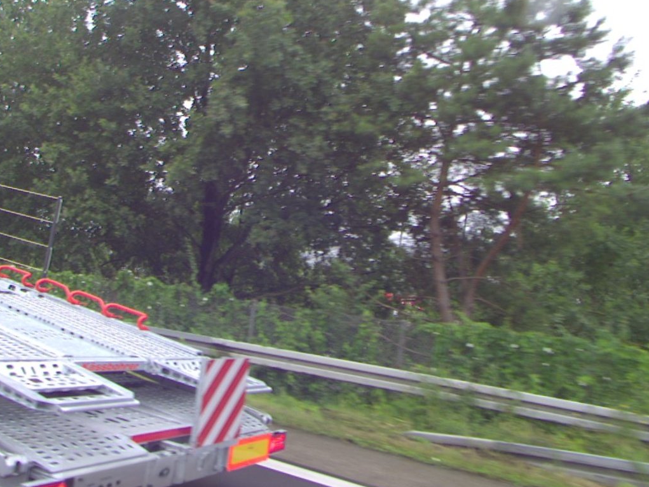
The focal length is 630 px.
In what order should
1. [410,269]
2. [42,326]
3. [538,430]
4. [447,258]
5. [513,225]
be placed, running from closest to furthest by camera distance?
1. [42,326]
2. [538,430]
3. [513,225]
4. [410,269]
5. [447,258]

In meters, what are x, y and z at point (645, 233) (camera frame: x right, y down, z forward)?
(8.55, -0.20, 18.36)

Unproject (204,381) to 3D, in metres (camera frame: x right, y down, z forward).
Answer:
(-0.80, 0.88, 4.08)

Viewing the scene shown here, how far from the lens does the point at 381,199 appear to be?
47.4 feet

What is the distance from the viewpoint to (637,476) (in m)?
7.06

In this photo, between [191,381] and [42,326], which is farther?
[42,326]

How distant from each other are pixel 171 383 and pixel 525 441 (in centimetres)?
519

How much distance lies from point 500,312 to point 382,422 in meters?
5.54

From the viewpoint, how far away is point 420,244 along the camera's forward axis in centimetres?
1522

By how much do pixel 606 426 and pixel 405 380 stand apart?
2578mm

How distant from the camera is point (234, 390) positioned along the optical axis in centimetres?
423

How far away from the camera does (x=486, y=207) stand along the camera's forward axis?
14.0 m

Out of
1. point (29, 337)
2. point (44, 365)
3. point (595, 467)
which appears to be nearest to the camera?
point (44, 365)

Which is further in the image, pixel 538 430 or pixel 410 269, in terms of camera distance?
pixel 410 269

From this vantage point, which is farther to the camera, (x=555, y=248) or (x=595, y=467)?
(x=555, y=248)

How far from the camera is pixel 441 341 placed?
9993 millimetres

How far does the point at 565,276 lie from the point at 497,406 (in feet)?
29.3

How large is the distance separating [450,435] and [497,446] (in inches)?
40.3

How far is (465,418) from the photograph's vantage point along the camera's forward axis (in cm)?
866

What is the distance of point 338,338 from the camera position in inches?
420

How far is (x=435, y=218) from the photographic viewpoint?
1258cm

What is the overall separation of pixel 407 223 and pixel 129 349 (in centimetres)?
1066

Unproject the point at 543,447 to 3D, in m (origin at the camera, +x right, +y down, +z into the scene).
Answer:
(2.48, 2.26, 7.45)
